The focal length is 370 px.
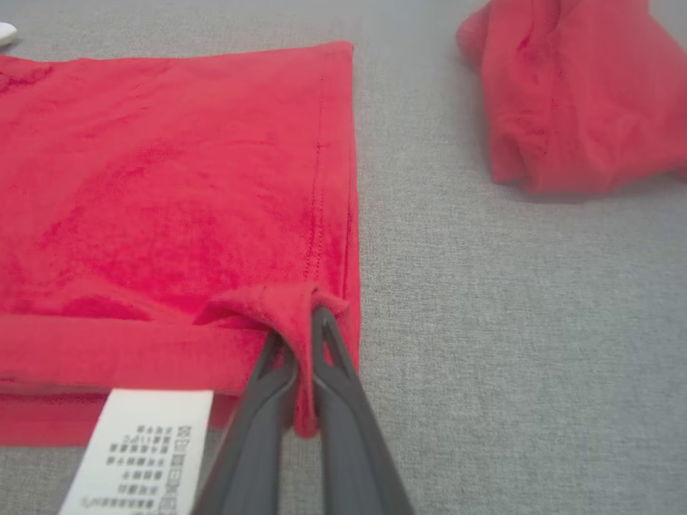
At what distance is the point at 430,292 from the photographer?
16.3 centimetres

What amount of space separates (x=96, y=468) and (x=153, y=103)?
207mm

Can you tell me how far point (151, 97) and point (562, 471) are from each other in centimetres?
27.6

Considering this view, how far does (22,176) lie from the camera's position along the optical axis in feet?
0.573

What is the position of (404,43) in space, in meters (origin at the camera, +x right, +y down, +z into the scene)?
(0.040, -0.144, 0.266)

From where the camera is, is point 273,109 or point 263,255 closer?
point 263,255

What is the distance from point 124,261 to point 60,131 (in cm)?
10.4

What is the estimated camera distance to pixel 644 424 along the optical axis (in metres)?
0.148

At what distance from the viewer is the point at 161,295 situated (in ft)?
0.484

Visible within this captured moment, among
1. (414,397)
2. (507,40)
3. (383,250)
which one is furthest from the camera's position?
(507,40)

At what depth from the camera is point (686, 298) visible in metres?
0.177

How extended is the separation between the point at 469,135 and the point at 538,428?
152mm

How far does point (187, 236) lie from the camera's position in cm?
16.2

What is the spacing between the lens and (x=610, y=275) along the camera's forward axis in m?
0.178

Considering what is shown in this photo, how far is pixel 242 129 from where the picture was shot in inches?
7.99

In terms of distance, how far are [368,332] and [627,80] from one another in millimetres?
181

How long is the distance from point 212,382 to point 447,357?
0.097 m

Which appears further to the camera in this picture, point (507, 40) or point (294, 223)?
point (507, 40)

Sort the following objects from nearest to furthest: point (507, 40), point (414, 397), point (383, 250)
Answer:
point (414, 397) < point (383, 250) < point (507, 40)

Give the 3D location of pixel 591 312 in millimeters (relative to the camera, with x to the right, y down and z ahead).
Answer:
(106, 24, 168)

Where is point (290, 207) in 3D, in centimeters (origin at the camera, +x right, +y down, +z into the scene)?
(-2.6, -2.4, 17.6)

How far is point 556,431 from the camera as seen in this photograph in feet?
0.468

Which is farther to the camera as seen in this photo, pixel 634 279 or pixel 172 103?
pixel 172 103
